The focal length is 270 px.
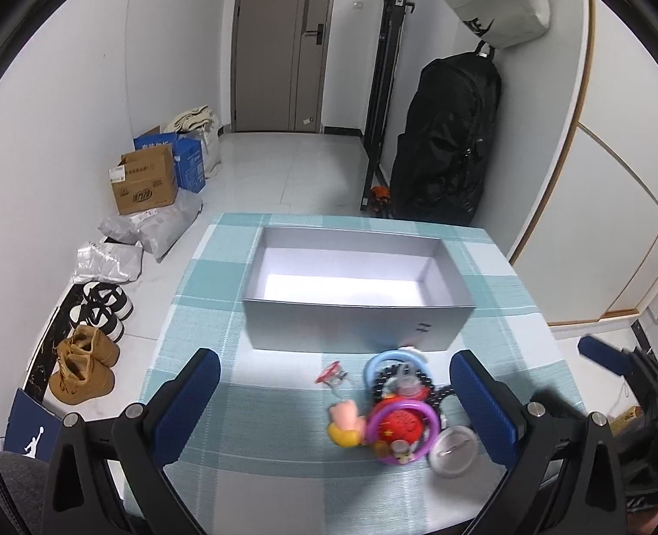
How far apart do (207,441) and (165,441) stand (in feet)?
0.429

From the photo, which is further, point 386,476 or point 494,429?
point 386,476

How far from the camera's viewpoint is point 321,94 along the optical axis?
205.0 cm

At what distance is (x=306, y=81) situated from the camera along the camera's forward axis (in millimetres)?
1963

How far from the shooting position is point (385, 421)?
0.165 metres

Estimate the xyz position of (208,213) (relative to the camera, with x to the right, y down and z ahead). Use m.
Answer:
(-0.555, -0.251, 1.141)

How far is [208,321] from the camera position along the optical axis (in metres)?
0.233

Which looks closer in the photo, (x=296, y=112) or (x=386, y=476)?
(x=386, y=476)

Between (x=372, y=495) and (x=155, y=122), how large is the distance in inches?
65.32

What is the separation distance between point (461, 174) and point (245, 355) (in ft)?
1.652

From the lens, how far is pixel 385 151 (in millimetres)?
1373

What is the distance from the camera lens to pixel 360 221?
0.394m

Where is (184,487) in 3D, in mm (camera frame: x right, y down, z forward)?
(-103, 151, 119)

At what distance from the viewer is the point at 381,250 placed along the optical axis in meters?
0.272

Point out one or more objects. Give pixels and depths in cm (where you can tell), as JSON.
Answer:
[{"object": "round silver badge", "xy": [453, 452], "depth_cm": 15.5}, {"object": "small red clip", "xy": [330, 370], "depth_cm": 19.1}, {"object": "open grey box", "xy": [357, 281], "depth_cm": 29.1}, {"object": "black backpack", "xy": [447, 141], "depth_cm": 44.6}, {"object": "light blue ring", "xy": [392, 356]}, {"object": "checked tablecloth", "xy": [220, 285], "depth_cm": 26.8}]

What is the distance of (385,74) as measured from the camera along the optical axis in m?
0.799

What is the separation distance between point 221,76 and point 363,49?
1262mm

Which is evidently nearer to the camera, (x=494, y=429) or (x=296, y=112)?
(x=494, y=429)
